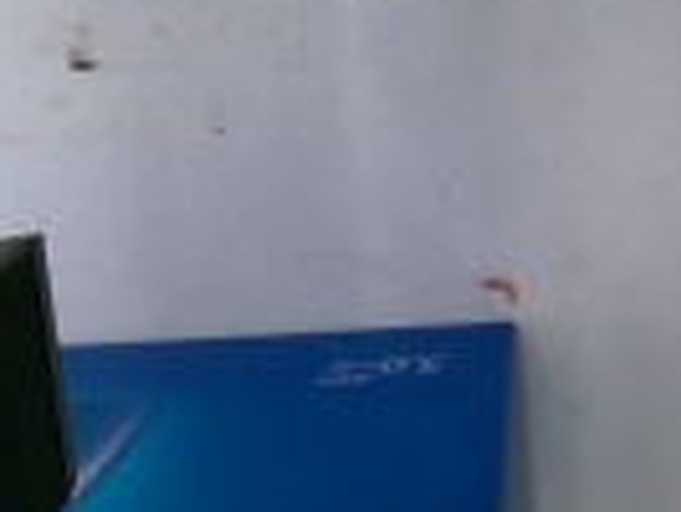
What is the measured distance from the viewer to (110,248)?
33.8 centimetres

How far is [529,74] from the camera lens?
30.0 cm

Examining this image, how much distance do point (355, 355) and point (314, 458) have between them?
0.194ft

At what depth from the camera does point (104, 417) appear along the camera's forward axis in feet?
0.975

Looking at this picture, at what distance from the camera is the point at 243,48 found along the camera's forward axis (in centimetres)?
31.2

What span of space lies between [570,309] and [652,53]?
0.077m

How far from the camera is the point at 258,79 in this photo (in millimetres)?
314

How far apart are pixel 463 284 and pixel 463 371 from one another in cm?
3.5

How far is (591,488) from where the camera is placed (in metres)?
0.335

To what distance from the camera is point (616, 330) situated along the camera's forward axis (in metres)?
0.318

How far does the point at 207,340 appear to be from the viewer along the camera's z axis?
341 mm

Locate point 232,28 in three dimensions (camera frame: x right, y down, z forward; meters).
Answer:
(-0.028, -0.062, 0.311)

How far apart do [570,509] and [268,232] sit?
12.5 cm

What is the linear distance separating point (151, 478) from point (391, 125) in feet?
0.378

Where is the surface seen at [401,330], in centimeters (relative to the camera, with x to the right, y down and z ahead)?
(1.9, 2.2, 32.6)

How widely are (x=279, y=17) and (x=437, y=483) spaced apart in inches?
5.41

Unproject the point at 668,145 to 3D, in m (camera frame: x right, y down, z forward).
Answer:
(0.091, -0.030, 0.299)

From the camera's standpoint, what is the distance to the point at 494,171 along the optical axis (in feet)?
1.017
